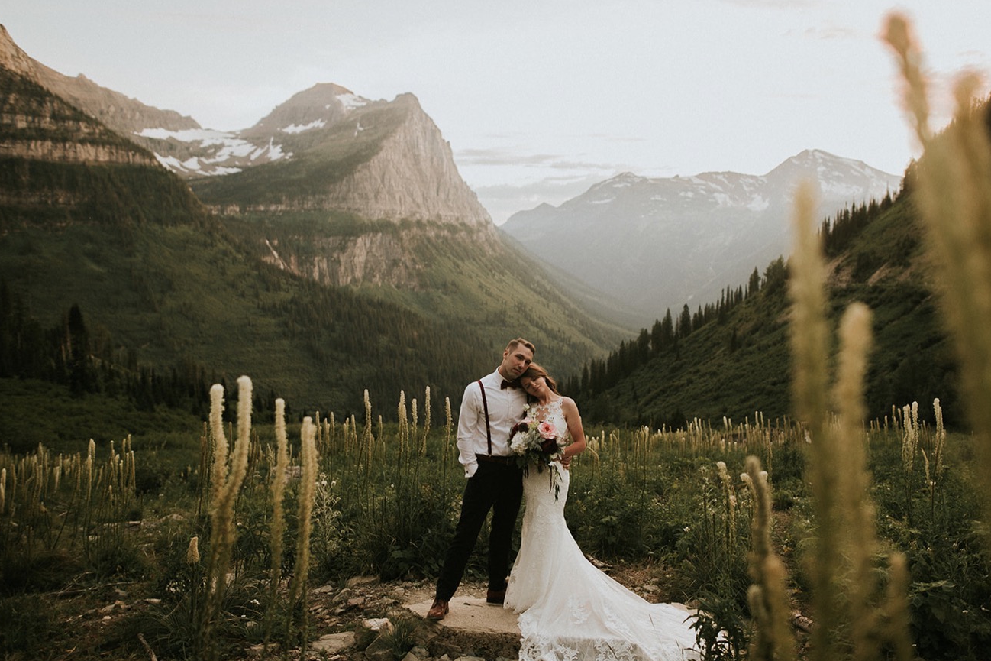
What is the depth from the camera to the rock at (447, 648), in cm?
597.3
